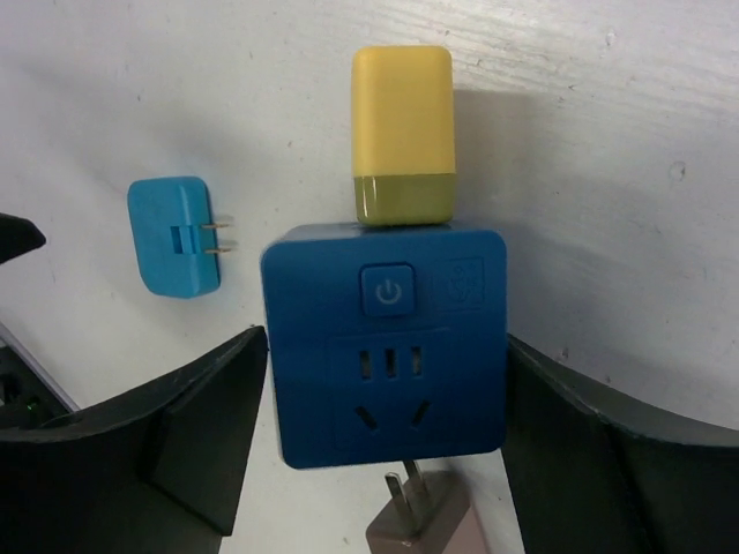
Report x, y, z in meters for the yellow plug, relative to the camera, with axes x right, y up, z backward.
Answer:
[0.007, 0.030, -0.117]
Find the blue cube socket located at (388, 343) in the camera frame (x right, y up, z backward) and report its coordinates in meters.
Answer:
[0.002, -0.014, -0.107]
